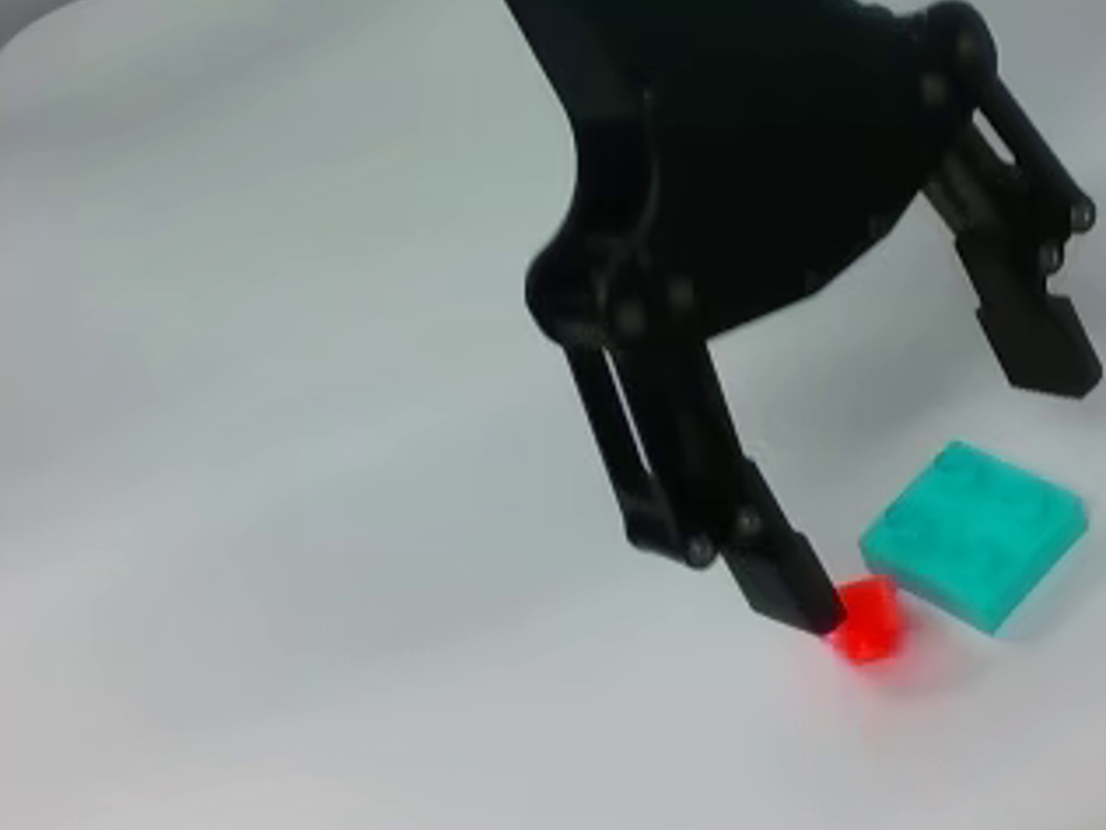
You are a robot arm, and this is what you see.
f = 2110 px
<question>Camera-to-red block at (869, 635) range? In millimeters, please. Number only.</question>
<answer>402</answer>
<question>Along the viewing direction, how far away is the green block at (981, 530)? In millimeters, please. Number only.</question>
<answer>409</answer>
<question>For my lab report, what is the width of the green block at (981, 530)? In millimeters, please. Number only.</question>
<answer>31</answer>
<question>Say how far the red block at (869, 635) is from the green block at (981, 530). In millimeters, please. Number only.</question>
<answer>30</answer>
